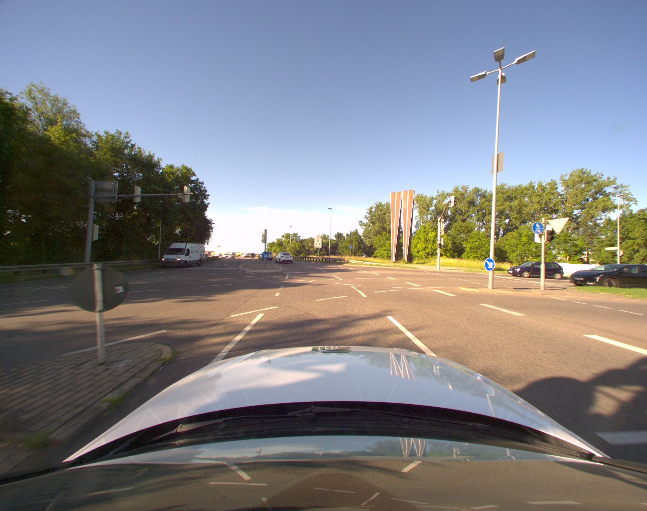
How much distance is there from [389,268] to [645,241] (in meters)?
53.5

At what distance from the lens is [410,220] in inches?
1534

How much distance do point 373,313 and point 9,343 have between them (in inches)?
272

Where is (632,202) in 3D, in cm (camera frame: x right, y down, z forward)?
(7399, -1236, 5878)

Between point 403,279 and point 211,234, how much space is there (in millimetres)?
43442

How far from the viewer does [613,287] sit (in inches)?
480

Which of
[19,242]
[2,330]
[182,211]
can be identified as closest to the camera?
[2,330]

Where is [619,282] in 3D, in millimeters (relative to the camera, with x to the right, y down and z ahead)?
(16218, 1559, 13465)

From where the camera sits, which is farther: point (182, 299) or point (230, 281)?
point (230, 281)

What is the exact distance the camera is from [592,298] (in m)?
9.26

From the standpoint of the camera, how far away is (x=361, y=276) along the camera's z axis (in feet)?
55.1

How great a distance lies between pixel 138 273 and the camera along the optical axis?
17.4m

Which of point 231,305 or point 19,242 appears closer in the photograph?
point 231,305

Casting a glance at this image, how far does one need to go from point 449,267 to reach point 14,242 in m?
37.3

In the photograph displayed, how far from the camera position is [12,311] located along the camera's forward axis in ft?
20.0

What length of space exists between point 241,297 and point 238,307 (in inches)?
68.7

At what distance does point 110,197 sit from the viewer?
17242 mm

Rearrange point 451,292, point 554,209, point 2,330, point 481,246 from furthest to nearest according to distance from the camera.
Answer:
point 554,209 → point 481,246 → point 451,292 → point 2,330

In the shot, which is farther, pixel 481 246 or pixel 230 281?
pixel 481 246

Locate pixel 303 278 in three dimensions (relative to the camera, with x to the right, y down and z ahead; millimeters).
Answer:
(-1557, 1539, 15669)

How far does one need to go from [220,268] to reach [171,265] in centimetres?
519

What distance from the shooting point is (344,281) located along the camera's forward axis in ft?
45.7

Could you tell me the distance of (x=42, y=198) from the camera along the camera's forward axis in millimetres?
14752
